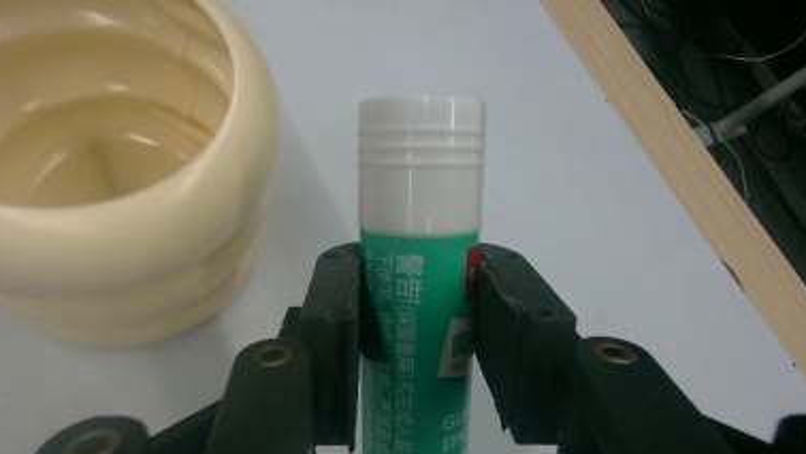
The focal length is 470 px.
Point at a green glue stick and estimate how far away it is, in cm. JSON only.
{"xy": [418, 133], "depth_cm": 8.4}
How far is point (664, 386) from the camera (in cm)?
6.2
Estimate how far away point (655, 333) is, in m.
0.26
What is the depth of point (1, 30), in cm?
13.6
